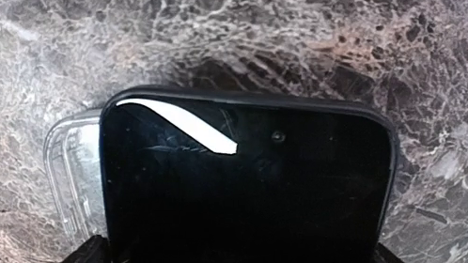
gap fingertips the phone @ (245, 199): 2.9 centimeters
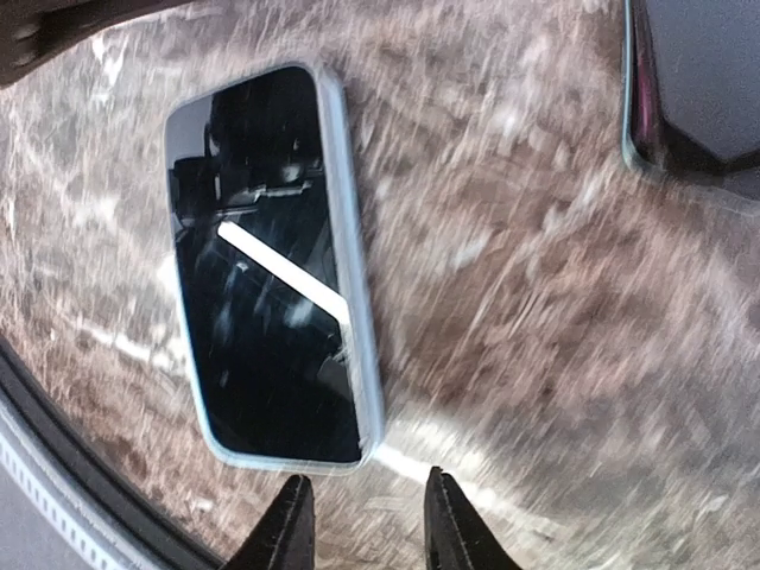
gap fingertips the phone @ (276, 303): 7.1 centimeters
